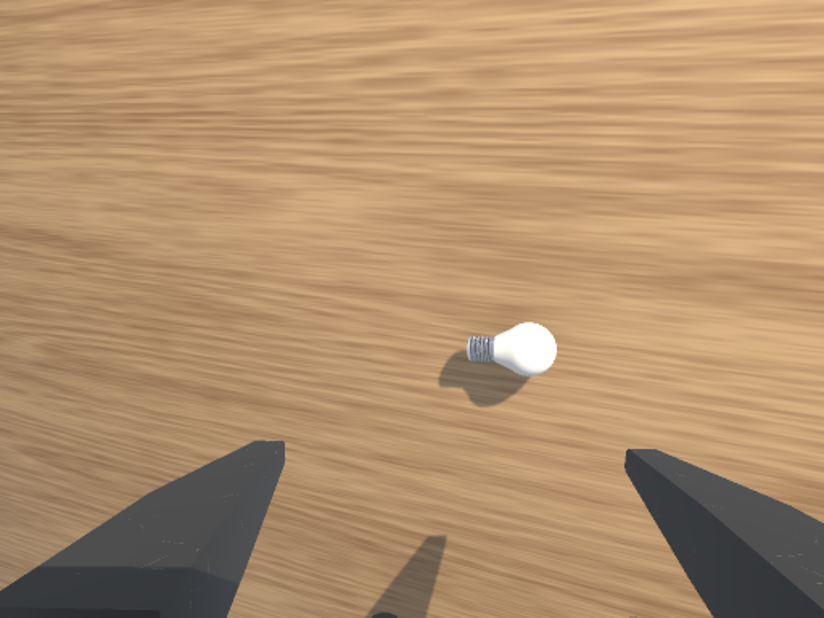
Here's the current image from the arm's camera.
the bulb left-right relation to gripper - right
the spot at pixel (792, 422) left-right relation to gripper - right
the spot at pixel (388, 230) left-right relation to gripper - left
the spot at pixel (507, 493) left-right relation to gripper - right
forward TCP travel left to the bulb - 6.7 centimetres
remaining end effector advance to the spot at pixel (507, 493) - 10.4 centimetres
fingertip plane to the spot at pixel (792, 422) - 5.7 centimetres
